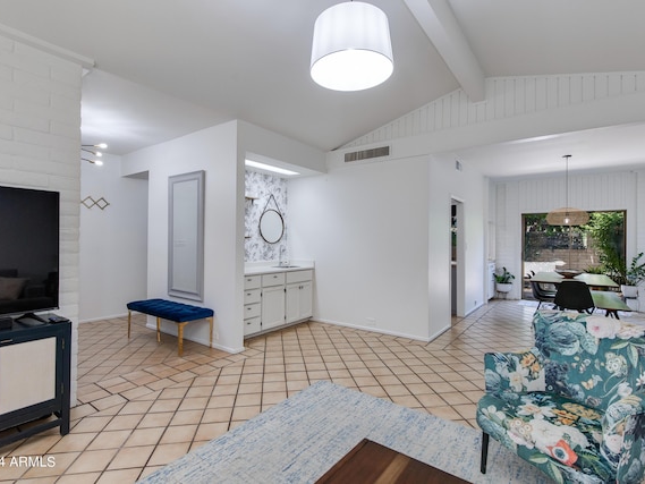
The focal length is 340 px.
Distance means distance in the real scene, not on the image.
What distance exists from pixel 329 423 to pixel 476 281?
4924 millimetres

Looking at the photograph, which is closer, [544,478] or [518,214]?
[544,478]

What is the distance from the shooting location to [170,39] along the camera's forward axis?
8.97 feet

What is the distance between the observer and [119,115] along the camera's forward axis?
3783 mm

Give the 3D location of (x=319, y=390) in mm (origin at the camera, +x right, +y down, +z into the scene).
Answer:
(-24, 1270, 2898)

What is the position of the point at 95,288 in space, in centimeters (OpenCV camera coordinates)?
(-351, 72, 542)

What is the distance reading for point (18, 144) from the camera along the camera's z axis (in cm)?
245

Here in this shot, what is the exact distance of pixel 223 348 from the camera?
398 centimetres

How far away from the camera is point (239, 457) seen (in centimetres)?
202

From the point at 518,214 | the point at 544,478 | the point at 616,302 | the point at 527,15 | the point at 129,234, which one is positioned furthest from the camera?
the point at 518,214

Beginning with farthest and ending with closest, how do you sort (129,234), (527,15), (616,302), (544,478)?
(129,234), (616,302), (527,15), (544,478)

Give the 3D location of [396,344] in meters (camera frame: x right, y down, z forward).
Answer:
(0.93, 1.28, 4.21)

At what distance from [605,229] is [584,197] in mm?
812

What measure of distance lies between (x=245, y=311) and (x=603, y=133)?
4.80 m

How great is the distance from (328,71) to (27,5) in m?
2.03

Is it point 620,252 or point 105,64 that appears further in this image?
point 620,252

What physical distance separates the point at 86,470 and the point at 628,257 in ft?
27.6

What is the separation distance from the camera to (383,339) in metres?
4.41

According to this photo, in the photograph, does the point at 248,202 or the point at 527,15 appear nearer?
the point at 527,15

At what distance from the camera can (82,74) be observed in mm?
2823

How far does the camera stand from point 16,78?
245 cm

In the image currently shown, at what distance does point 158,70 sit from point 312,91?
150cm

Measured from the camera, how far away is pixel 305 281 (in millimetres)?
5258
